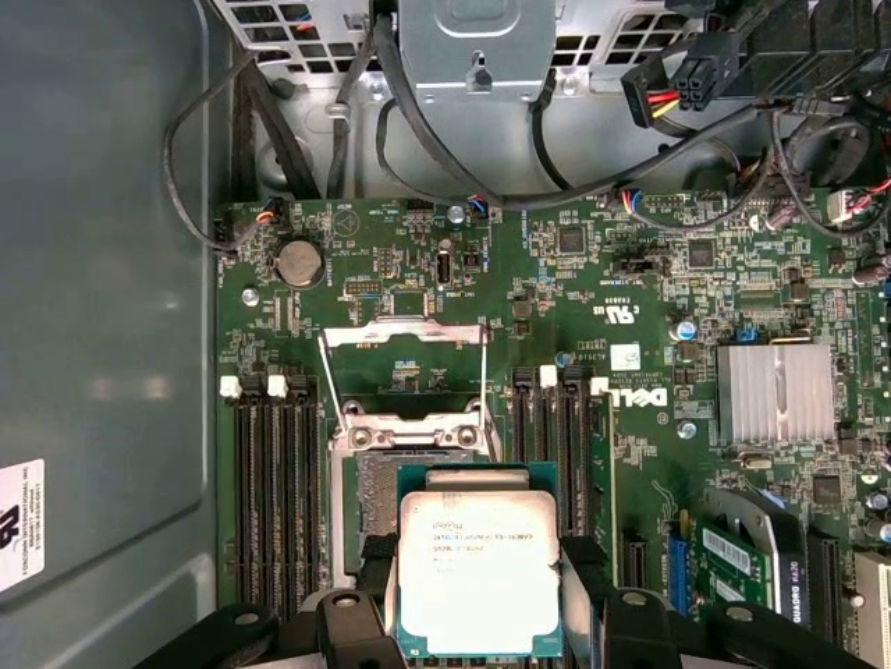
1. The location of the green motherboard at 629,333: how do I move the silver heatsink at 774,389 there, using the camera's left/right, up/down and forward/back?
2.3 inches left; 0.9 inches up; 0.6 inches forward
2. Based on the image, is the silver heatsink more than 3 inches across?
No
